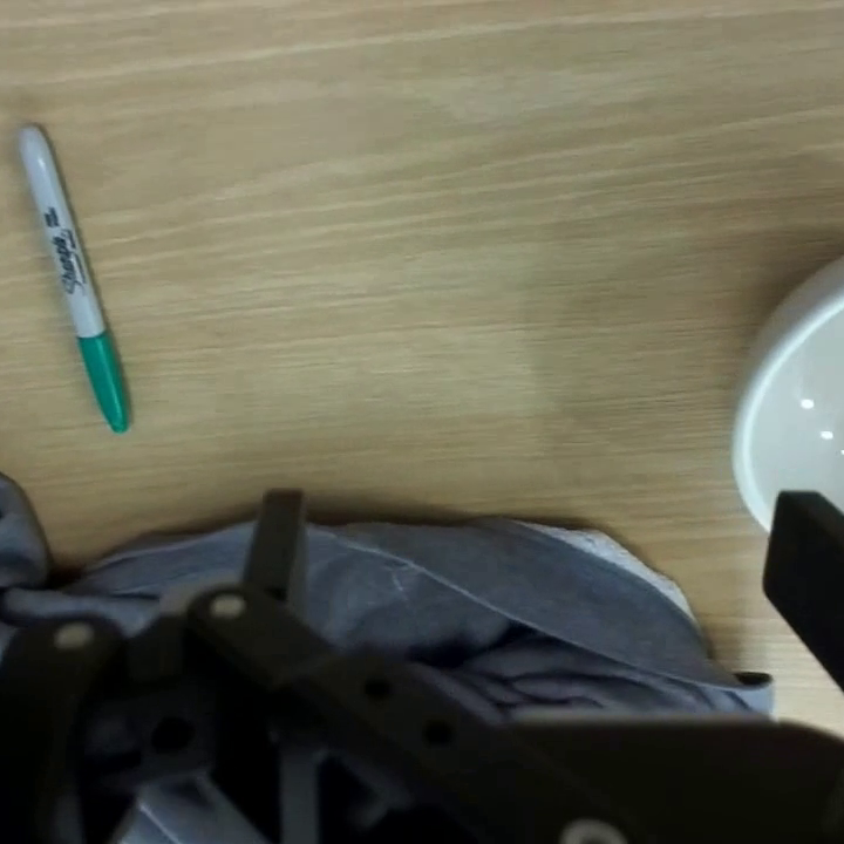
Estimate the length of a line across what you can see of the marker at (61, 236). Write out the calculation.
Physical span ≈ 13.5 cm
Opposite edges: (28, 126), (122, 432)
Span in the image = √((122 − 28)² + (432 − 126)²) = 320 px
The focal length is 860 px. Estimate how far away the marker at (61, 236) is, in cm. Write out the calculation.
Distance from the camera = focal length × physical span / span in the image = 860 × 13.5 / 320 = 36.3 cm
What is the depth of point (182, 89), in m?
0.32
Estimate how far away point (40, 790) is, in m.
0.08
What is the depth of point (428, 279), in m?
0.34
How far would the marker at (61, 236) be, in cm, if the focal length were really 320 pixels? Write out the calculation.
Distance from the camera = focal length × physical span / span in the image = 320 × 13.5 / 320 = 13.5 cm
